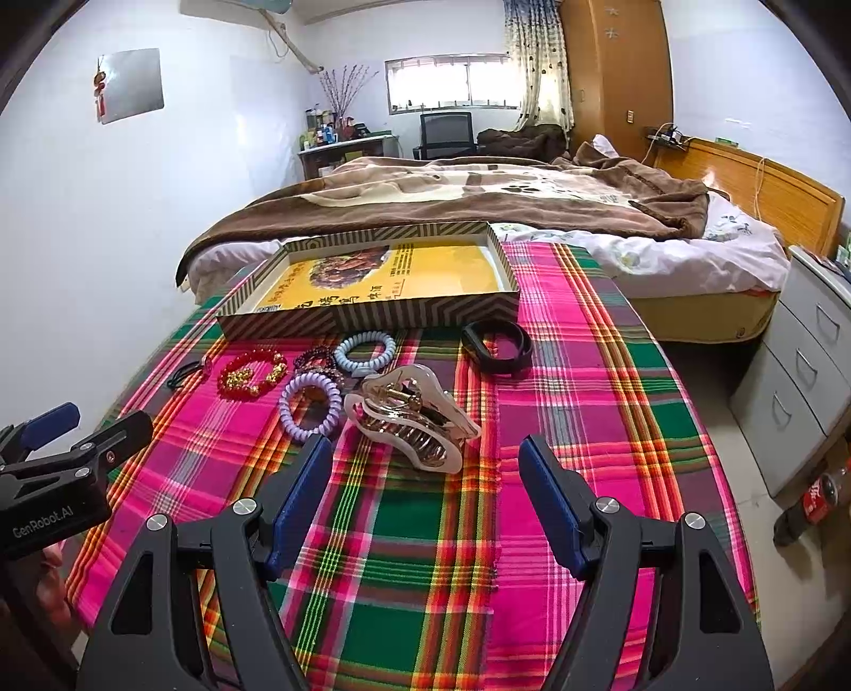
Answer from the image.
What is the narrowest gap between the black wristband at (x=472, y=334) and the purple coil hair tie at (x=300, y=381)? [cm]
11 cm
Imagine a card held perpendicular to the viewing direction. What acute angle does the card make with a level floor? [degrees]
52 degrees
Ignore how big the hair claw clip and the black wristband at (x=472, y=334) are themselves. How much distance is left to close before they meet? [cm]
6 cm
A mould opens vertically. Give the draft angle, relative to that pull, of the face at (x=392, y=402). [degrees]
76 degrees
